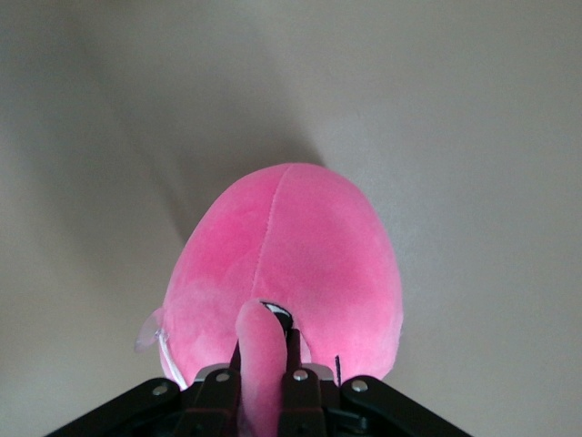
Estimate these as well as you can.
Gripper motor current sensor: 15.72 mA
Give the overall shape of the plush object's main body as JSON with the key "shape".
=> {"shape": "rounded, egg-like"}
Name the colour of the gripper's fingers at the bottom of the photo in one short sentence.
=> The gripper's fingers are black.
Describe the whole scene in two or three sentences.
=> A soft, pink plush toy with a stitched seam is held up at a black gripper at the bottom of the view. Part of the toy pokes forward between the gripper's fingers, and a small tag sticks out on its left side. Behind it is a plain, greyish surface with a soft shadow to the upper left.
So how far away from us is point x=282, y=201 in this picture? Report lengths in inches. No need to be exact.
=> 8
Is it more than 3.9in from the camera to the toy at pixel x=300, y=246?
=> Yes
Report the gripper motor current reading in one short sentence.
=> The gripper motor current is 15.72 mA.
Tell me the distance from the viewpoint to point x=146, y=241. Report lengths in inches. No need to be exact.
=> 15
